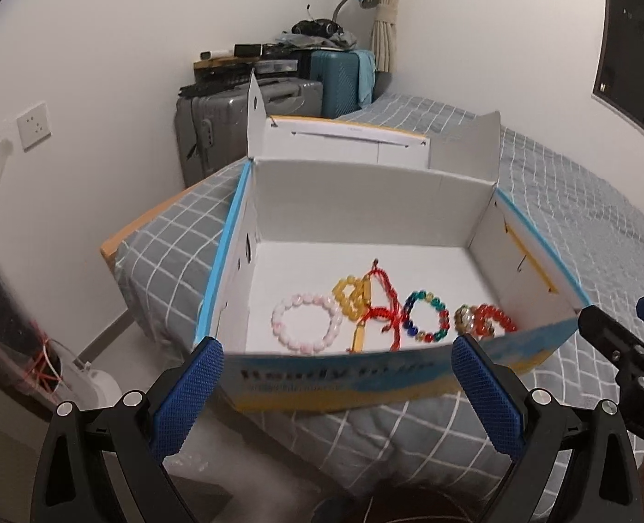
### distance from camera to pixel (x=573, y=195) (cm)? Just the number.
72.6

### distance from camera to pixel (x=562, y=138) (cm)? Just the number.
84.8

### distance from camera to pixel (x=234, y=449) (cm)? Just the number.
65.3

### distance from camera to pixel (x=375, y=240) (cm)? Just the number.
39.4

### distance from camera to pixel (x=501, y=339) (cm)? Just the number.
16.2

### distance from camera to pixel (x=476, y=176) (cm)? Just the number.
39.0

